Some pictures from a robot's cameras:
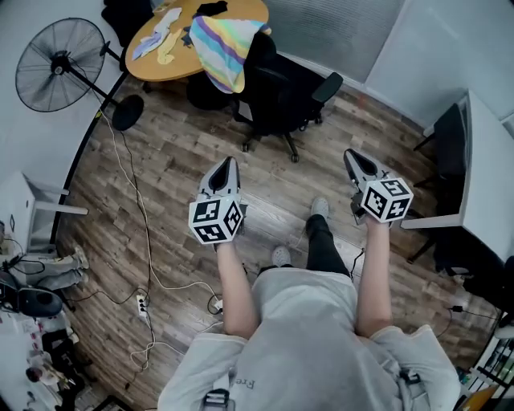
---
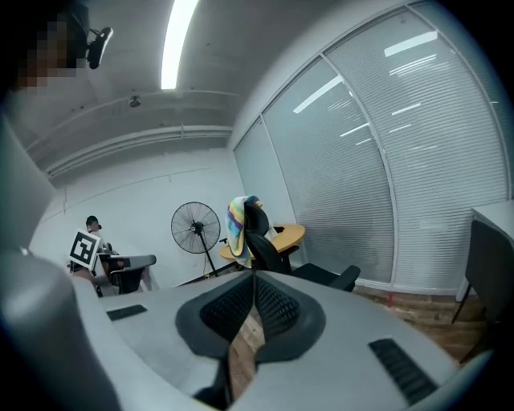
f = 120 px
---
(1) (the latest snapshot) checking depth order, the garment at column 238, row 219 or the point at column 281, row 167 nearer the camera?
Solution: the garment at column 238, row 219
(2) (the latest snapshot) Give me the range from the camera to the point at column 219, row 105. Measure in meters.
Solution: 1.99m
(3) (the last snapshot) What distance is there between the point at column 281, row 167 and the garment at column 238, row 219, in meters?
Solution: 1.22m
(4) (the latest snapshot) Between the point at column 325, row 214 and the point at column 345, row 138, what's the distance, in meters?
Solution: 0.75m
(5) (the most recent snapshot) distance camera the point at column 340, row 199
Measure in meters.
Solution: 1.00m
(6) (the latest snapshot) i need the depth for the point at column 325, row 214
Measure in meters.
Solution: 1.16m
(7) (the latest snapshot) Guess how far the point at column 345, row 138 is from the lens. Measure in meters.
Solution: 0.81m
